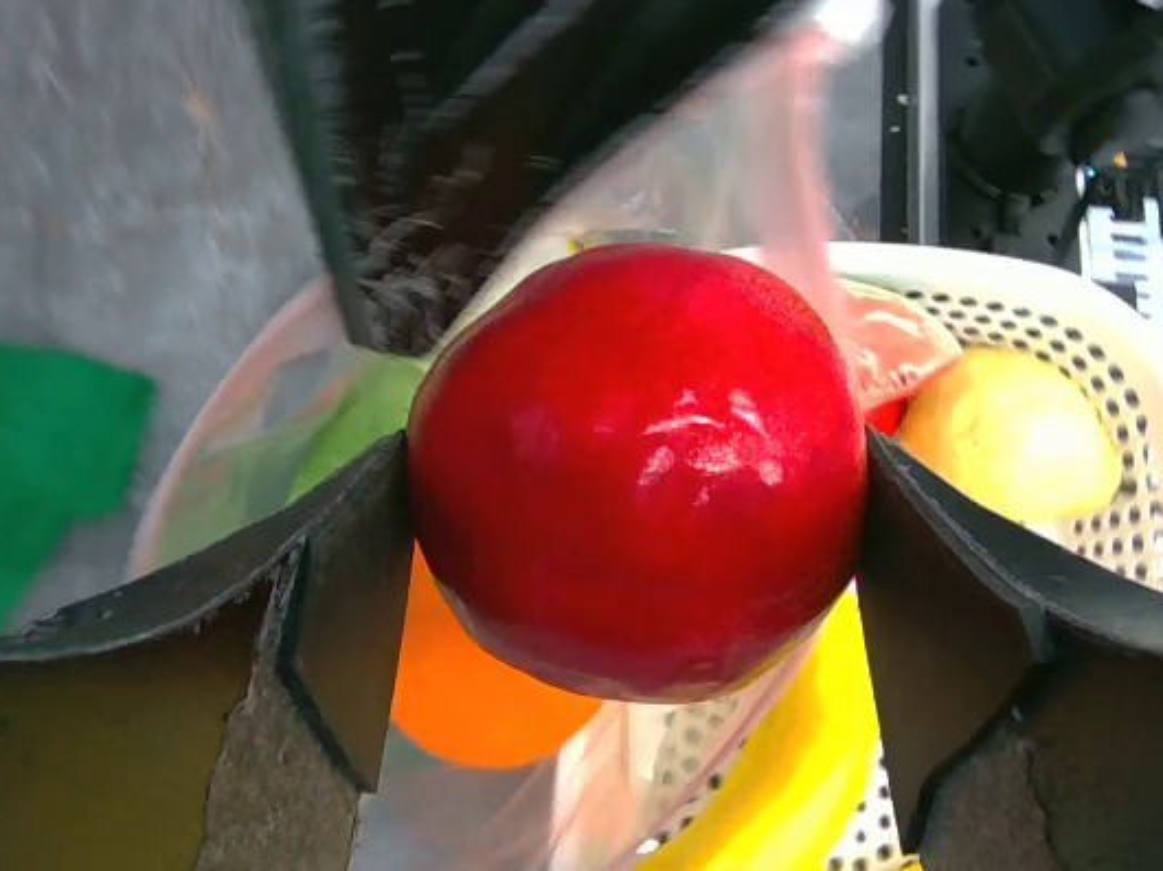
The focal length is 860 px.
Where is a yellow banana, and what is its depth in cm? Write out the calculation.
Pixel: (780, 810)
Edges: (751, 737), (851, 812)
Apparent span = sqrt((851 - 751)^2 + (812 - 737)^2) = 125 px
True span: about 4.3 cm
Distance from the camera = focal length * true span / apparent span = 860 * 4.3 / 125 = 29.6 cm
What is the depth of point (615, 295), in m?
0.121
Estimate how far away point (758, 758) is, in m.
0.318
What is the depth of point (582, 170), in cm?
11.5
